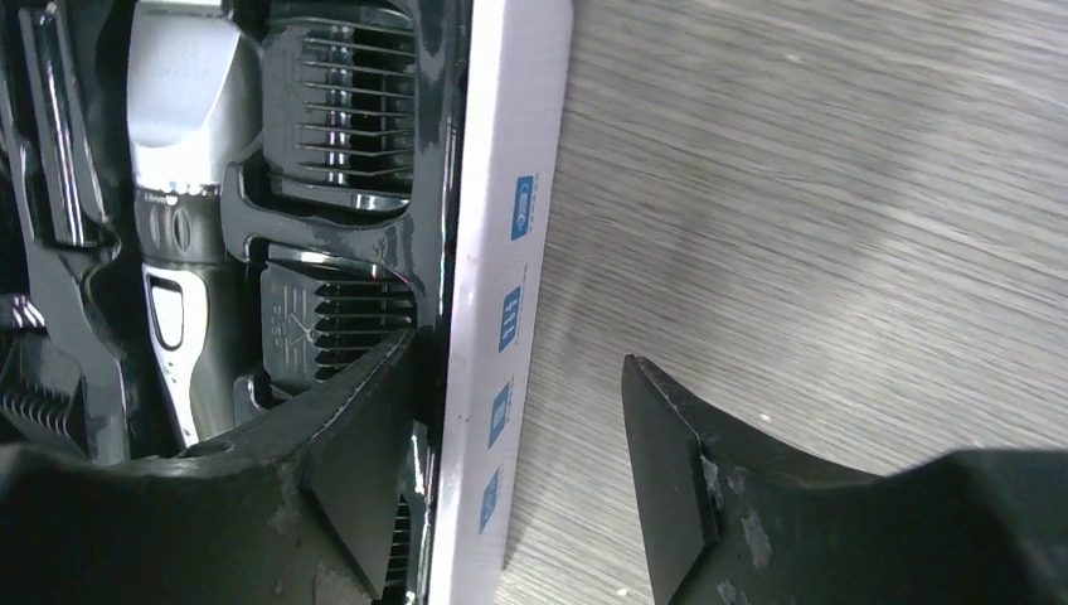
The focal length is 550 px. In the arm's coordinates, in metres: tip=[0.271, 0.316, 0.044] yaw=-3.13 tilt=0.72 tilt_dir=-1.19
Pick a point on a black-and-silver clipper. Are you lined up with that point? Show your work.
Black-and-silver clipper: at (194, 112)
Where the gripper would land if lowered straight down: (557, 335)
Offset right in the picture ≈ -0.084 m
Offset up in the picture ≈ 0.066 m
Picture right, in the arm's axes = (cos(yaw), sin(yaw)) = (cos(-3.13), sin(-3.13)) = (-1.000, -0.012)
Picture up, in the arm's axes = (-sin(yaw), cos(yaw)) = (0.012, -1.000)
Move = offset right × picture right + offset up × picture up = -0.084 × (-1.000, -0.012) + 0.066 × (0.012, -1.000) = (0.085, -0.065) m
Target = tip + move = (0.271, 0.316) + (0.085, -0.065) = (0.356, 0.251) m
Length of the move = √(0.085² + (-0.065)²) = 0.107 m
Lined up (within 0.02 m)? 0.107 ≥ 0.02, so no
